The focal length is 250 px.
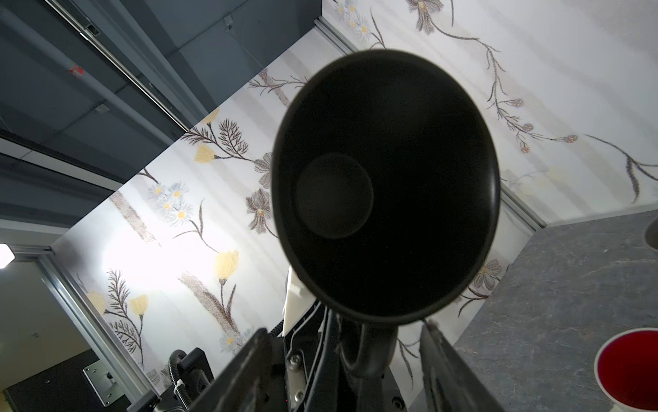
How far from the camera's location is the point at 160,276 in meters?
0.714

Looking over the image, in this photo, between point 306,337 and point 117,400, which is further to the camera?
point 117,400

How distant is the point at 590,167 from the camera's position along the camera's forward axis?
50.2 cm

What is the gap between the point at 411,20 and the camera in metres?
0.604

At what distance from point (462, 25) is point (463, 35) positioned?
0.019 metres

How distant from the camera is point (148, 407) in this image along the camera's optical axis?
32.1 cm

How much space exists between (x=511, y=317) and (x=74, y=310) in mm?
1045

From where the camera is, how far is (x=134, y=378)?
0.648 meters

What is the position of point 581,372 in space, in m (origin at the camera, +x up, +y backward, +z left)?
(-0.224, -0.340, -0.364)

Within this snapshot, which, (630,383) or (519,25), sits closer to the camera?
(630,383)

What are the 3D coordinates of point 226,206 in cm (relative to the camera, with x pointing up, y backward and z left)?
(0.2, -75.1, 29.5)

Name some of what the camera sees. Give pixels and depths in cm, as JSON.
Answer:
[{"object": "handle", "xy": [367, 354], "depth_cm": 8.9}]

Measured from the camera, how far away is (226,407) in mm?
66

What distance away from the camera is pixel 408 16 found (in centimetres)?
60.1

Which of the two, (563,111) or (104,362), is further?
(104,362)

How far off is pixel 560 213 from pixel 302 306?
2.516 ft

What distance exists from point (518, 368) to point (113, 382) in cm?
99.1

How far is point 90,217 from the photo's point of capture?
0.747 metres
